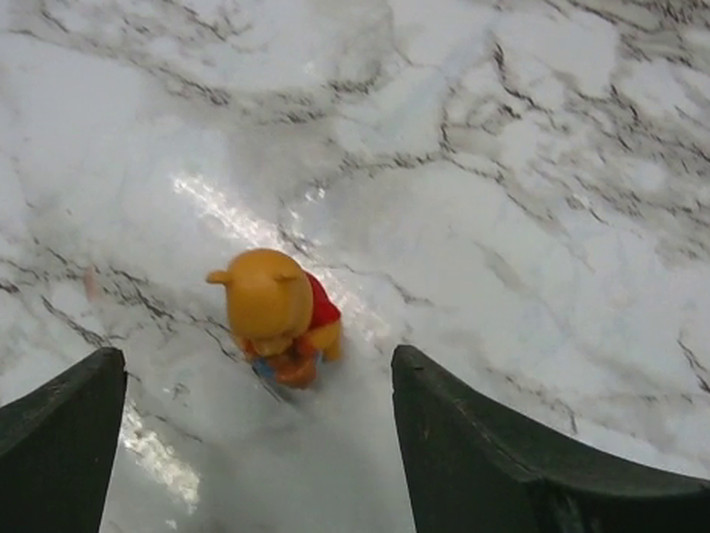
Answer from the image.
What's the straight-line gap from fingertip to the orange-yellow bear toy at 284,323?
1.2 cm
